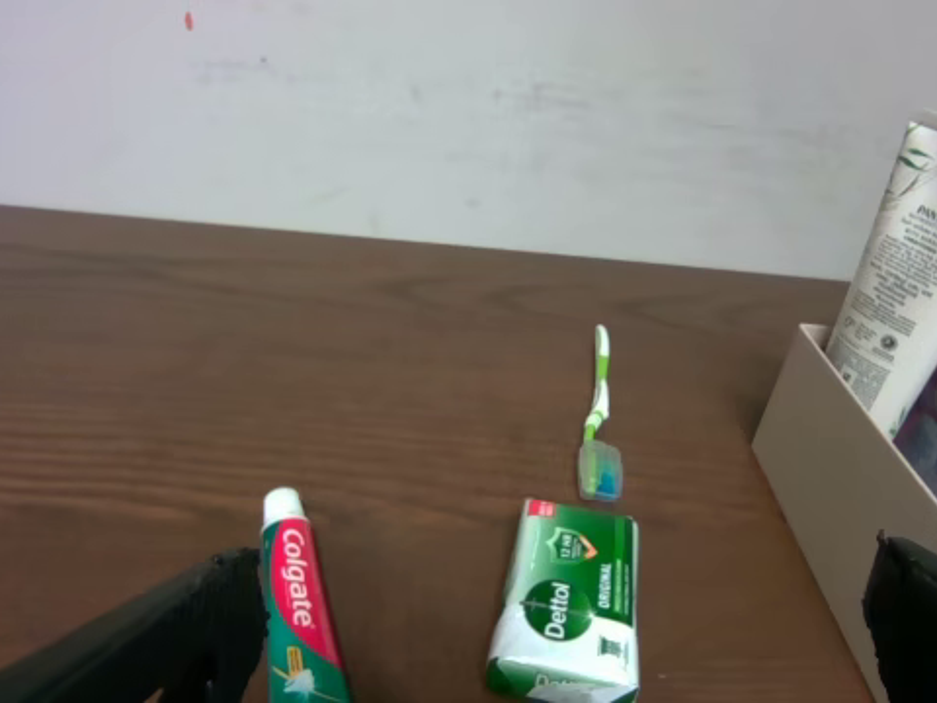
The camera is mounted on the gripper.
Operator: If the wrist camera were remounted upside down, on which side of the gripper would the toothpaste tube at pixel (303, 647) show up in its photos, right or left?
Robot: right
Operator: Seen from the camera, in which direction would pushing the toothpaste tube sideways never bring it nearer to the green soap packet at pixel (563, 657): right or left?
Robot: left
